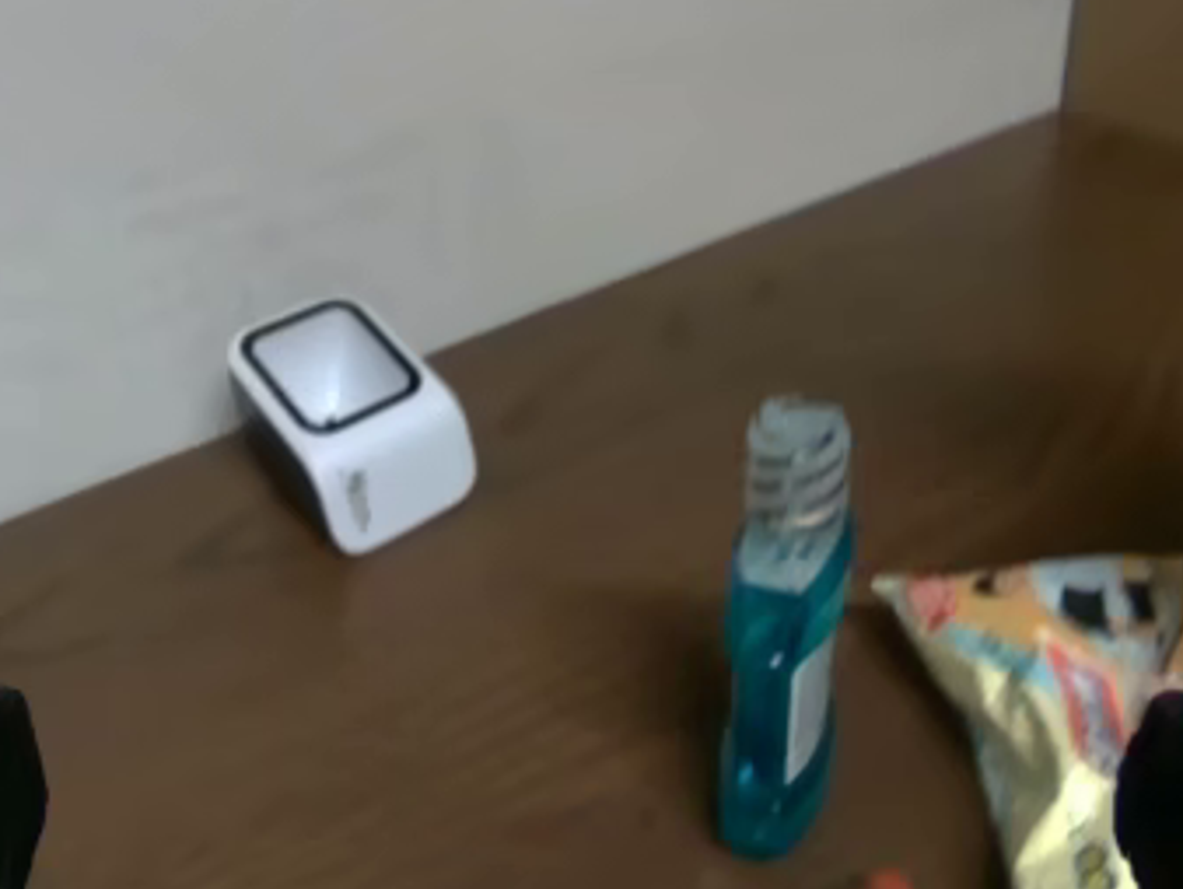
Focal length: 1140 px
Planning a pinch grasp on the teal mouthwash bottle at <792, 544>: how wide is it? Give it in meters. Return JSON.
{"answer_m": 0.036}
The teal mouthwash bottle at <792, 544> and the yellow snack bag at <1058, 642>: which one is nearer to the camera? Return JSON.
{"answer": "teal mouthwash bottle"}
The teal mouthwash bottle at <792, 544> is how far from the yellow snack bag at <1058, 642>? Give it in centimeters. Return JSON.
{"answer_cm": 14.5}
